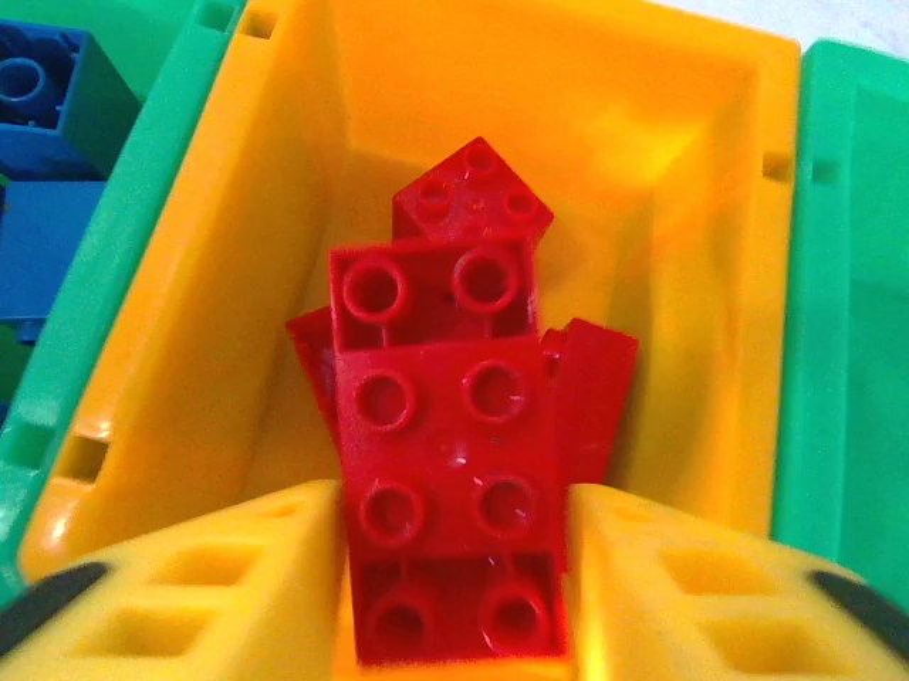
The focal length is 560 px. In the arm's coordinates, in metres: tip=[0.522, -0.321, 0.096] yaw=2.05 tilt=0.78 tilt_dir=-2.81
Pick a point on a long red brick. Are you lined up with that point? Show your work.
Long red brick: pixel (441, 426)
Spot straight below the gripper: (458, 511)
Gap right in the picture ≈ -0.005 m
Gap up in the picture ≈ 0.013 m
Picture right, in the arm's axes = (cos(yaw), sin(yaw)) = (cos(2.05), sin(2.05)) = (-0.461, 0.887)
Picture up, in the arm's axes = (-sin(yaw), cos(yaw)) = (-0.887, -0.461)
Move = gap right × picture right + gap up × picture up = -0.005 × (-0.461, 0.887) + 0.013 × (-0.887, -0.461) = (-0.009, -0.010) m
Goal = tip + move = (0.522, -0.321) + (-0.009, -0.010) = (0.513, -0.331) m
Distance to move = √((-0.009)² + (-0.010)²) = 0.013 m
Lined up (within 0.02 m)? 0.013 < 0.02, so yes
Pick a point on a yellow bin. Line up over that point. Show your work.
Yellow bin: pixel (682, 142)
Spot straight below the gripper: (458, 511)
Gap right in the picture ≈ 0.065 m
Gap up in the picture ≈ 0.095 m
Picture right, in the arm's axes = (cos(yaw), sin(yaw)) = (cos(2.05), sin(2.05)) = (-0.461, 0.887)
Picture up, in the arm's axes = (-sin(yaw), cos(yaw)) = (-0.887, -0.461)
Move = gap right × picture right + gap up × picture up = 0.065 × (-0.461, 0.887) + 0.095 × (-0.887, -0.461) = (-0.114, 0.014) m
Goal = tip + move = (0.522, -0.321) + (-0.114, 0.014) = (0.408, -0.307) m
Distance to move = √((-0.114)² + 0.014²) = 0.115 m
Lined up to begin with (within 0.02 m)? 0.115 ≥ 0.02, so no
